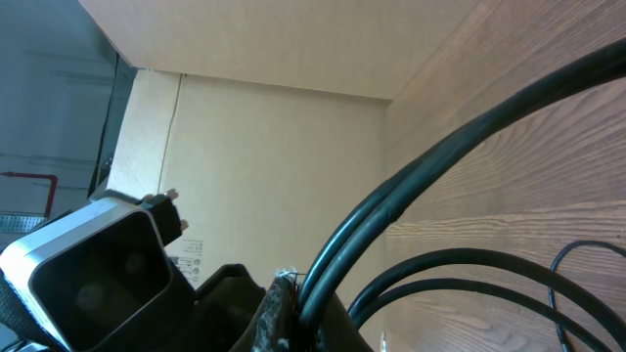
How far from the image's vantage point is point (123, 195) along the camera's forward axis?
13.0 centimetres

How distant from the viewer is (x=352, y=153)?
0.995 m

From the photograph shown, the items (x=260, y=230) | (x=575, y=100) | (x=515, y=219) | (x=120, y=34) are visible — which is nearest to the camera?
(x=575, y=100)

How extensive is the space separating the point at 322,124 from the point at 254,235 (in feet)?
1.304

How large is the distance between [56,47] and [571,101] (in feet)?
13.489

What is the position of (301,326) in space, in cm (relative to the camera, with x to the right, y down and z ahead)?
(-0.2, 3.3, 7.0)

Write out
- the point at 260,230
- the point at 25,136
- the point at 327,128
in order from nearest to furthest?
the point at 260,230 < the point at 327,128 < the point at 25,136

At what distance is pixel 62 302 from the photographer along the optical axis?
4.11 inches

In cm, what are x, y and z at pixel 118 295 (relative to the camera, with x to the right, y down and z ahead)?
(-7.3, 4.7, 12.1)

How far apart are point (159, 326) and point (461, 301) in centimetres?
54.7

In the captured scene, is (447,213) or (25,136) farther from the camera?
(25,136)

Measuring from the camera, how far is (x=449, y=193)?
2.004 ft

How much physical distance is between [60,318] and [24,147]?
3920mm

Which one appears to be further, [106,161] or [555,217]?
[106,161]

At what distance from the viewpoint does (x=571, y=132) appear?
36.2 cm

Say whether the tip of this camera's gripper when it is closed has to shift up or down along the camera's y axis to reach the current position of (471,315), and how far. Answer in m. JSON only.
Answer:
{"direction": "down", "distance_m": 0.195}

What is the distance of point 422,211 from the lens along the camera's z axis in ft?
2.353

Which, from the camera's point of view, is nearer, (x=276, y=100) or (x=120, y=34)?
(x=120, y=34)

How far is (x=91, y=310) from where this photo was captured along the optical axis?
11.3 cm

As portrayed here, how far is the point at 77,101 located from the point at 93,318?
13.111ft

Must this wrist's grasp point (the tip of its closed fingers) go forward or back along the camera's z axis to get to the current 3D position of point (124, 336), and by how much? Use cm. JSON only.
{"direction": "forward", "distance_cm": 2.9}

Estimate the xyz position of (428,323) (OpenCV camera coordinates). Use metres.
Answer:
(0.244, 0.307, 0.650)

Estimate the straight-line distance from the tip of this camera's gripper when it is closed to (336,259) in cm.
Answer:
2.9

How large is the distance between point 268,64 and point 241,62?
71 millimetres

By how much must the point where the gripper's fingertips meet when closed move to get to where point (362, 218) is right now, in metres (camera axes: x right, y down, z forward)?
(0.012, -0.025, -0.023)

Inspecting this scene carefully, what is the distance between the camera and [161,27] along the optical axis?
2.336 feet

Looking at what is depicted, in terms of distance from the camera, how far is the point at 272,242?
91.5 cm
